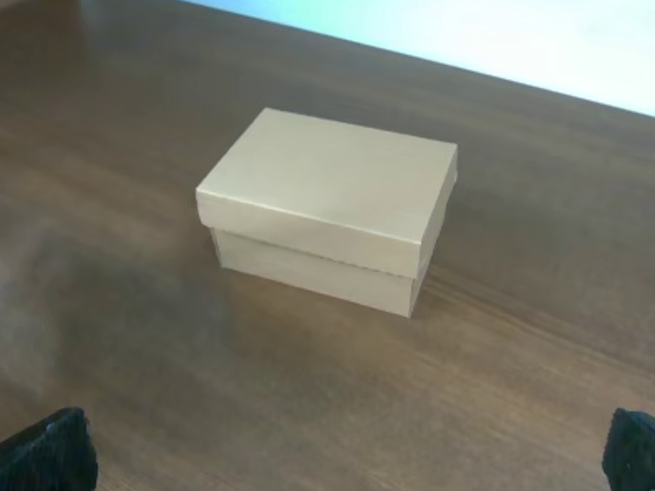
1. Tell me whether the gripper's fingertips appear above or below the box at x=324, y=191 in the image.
Below
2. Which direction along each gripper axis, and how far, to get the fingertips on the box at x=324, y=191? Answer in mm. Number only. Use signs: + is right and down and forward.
-29, 81, 356
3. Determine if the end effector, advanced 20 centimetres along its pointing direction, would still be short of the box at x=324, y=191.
Yes
